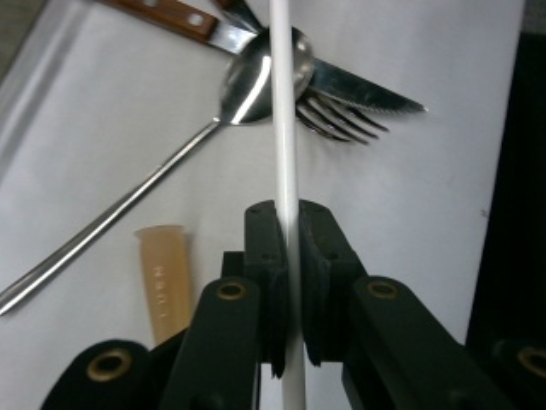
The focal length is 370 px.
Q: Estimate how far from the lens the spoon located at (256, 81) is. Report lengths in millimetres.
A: ~165 mm.
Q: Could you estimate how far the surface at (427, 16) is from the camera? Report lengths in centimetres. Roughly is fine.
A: ~19 cm.
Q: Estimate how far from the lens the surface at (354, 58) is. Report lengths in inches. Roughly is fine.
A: ~7 in.
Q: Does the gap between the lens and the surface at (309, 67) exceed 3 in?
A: Yes.
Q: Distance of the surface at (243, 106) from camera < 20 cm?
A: Yes.
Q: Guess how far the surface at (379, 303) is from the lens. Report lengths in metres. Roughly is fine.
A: ~0.07 m.
